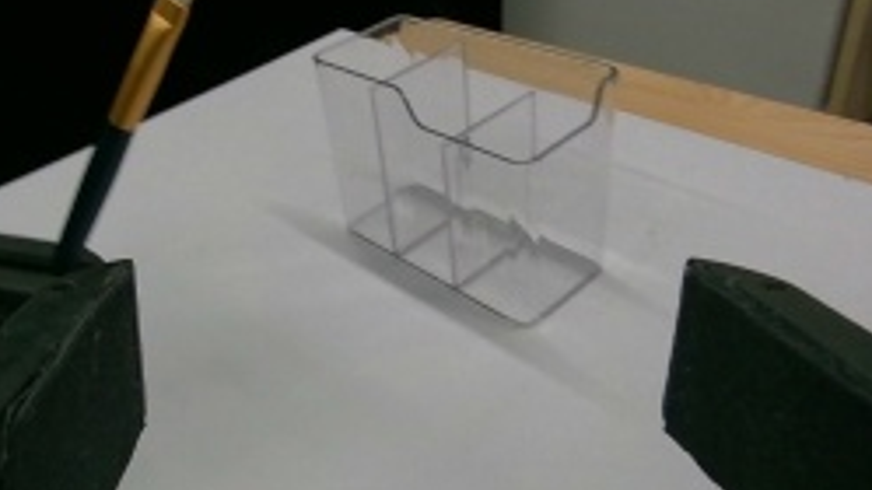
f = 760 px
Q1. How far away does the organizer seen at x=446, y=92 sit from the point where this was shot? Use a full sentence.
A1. The organizer seen at x=446, y=92 is at a depth of 35.7 cm.

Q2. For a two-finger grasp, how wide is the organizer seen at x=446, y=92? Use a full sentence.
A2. To fit around the organizer seen at x=446, y=92, the fingers should spread 13.1 cm.

